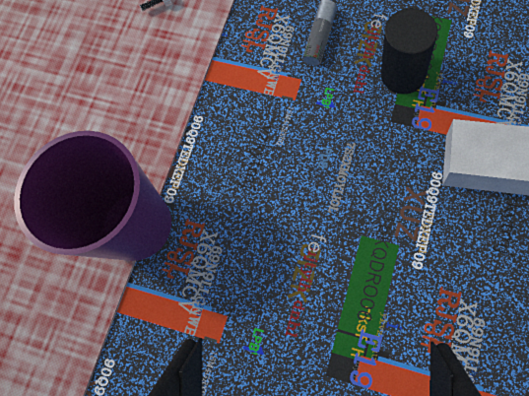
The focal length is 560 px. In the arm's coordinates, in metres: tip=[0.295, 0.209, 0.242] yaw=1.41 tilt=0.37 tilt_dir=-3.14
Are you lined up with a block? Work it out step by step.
Block: pixel (528, 161)
Where the gripper would land: (335, 360)
Gap right in the picture ≈ 0.123 m
Gap up in the picture ≈ 0.122 m
Picture right, in the arm's axes = (cos(yaw), sin(yaw)) = (cos(1.41), sin(1.41)) = (0.160, 0.987)
Picture up, in the arm's axes = (-sin(yaw), cos(yaw)) = (-0.987, 0.160)
Move = gap right × picture right + gap up × picture up = 0.123 × (0.160, 0.987) + 0.122 × (-0.987, 0.160) = (-0.101, 0.141) m
Goal = tip + move = (0.295, 0.209) + (-0.101, 0.141) = (0.194, 0.350) m
Distance to move = √((-0.101)² + 0.141²) = 0.173 m
Lined up (within 0.02 m)? 0.173 ≥ 0.02, so no
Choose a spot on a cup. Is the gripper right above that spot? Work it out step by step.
Cup: pixel (91, 200)
Where the gripper would land: (335, 360)
Gap right in the picture ≈ -0.162 m
Gap up in the picture ≈ 0.097 m
Picture right, in the arm's axes = (cos(yaw), sin(yaw)) = (cos(1.41), sin(1.41)) = (0.160, 0.987)
Picture up, in the arm's axes = (-sin(yaw), cos(yaw)) = (-0.987, 0.160)
Move = gap right × picture right + gap up × picture up = -0.162 × (0.160, 0.987) + 0.097 × (-0.987, 0.160) = (-0.122, -0.144) m
Goal = tip + move = (0.295, 0.209) + (-0.122, -0.144) = (0.173, 0.065) m
Distance to move = √((-0.122)² + (-0.144)²) = 0.189 m
Lined up (within 0.02 m)? 0.189 ≥ 0.02, so no
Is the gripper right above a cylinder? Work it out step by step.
Cylinder: pixel (408, 49)
Where the gripper would land: (335, 360)
Gap right in the picture ≈ 0.048 m
Gap up in the picture ≈ 0.188 m
Picture right, in the arm's axes = (cos(yaw), sin(yaw)) = (cos(1.41), sin(1.41)) = (0.160, 0.987)
Picture up, in the arm's axes = (-sin(yaw), cos(yaw)) = (-0.987, 0.160)
Move = gap right × picture right + gap up × picture up = 0.048 × (0.160, 0.987) + 0.188 × (-0.987, 0.160) = (-0.178, 0.077) m
Goal = tip + move = (0.295, 0.209) + (-0.178, 0.077) = (0.117, 0.286) m
Distance to move = √((-0.178)² + 0.077²) = 0.194 m
Lined up (within 0.02 m)? 0.194 ≥ 0.02, so no
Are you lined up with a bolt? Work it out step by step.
Bolt: pixel (159, 0)
Where the gripper would land: (335, 360)
Gap right in the picture ≈ -0.139 m
Gap up in the picture ≈ 0.266 m
Picture right, in the arm's axes = (cos(yaw), sin(yaw)) = (cos(1.41), sin(1.41)) = (0.160, 0.987)
Picture up, in the arm's axes = (-sin(yaw), cos(yaw)) = (-0.987, 0.160)
Move = gap right × picture right + gap up × picture up = -0.139 × (0.160, 0.987) + 0.266 × (-0.987, 0.160) = (-0.285, -0.095) m
Goal = tip + move = (0.295, 0.209) + (-0.285, -0.095) = (0.010, 0.114) m
Distance to move = √((-0.285)² + (-0.095)²) = 0.300 m
Lined up (within 0.02 m)? 0.300 ≥ 0.02, so no
